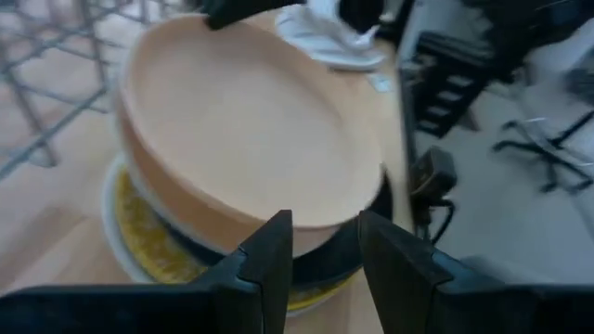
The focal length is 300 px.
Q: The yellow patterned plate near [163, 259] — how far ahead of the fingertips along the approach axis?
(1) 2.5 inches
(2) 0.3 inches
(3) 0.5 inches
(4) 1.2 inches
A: 1
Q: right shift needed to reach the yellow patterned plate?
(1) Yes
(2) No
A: 2
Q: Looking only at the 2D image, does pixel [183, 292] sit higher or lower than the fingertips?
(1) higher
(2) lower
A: 2
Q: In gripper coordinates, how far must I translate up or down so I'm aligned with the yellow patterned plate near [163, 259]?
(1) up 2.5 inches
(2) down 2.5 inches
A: 2
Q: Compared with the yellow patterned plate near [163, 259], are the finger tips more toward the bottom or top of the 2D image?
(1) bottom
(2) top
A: 2
